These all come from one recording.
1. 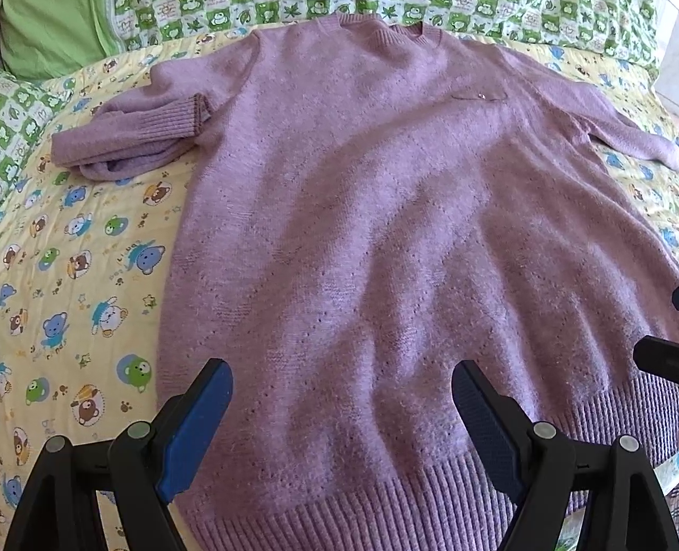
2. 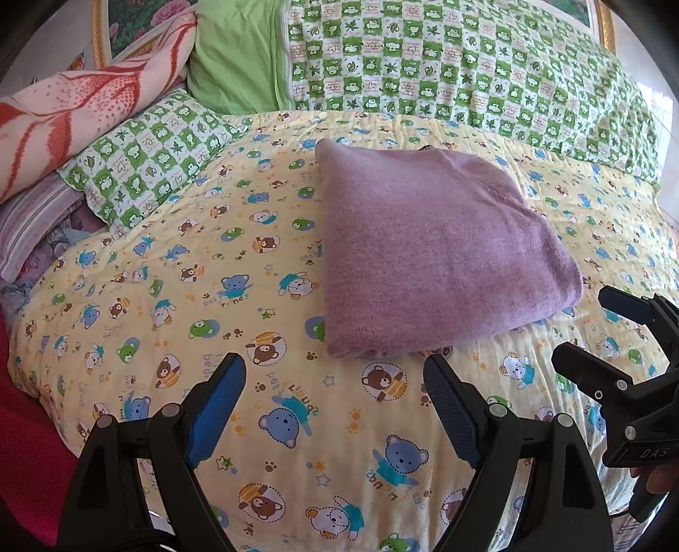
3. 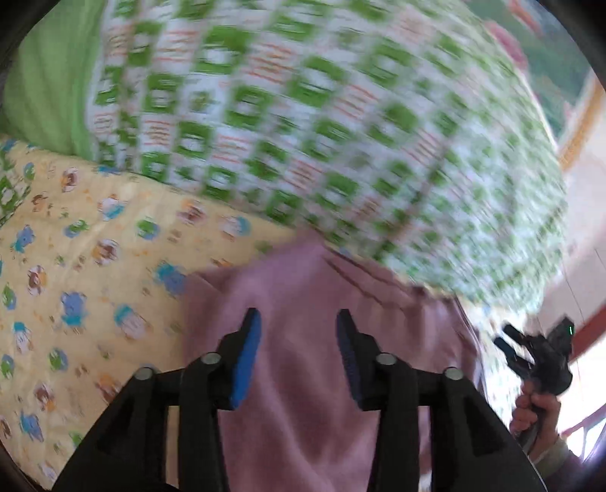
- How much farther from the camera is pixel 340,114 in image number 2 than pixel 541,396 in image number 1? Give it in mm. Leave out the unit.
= 328
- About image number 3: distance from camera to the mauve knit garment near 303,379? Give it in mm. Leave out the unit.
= 190
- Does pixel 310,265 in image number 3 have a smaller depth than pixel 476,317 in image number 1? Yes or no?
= no
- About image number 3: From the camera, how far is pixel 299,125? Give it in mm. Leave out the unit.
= 190
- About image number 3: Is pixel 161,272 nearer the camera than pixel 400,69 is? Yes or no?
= no
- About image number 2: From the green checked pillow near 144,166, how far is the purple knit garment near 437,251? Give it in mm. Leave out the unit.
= 468
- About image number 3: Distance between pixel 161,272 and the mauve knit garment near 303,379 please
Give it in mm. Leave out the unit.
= 169
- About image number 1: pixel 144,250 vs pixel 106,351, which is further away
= pixel 144,250
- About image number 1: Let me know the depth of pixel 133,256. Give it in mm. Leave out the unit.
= 243
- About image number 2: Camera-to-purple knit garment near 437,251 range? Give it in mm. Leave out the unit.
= 183
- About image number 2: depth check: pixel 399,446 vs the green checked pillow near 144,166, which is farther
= green checked pillow near 144,166
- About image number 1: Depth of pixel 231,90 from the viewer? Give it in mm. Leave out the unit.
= 328
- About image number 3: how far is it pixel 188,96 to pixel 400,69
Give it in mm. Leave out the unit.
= 194
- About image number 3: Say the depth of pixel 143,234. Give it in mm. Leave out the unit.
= 203
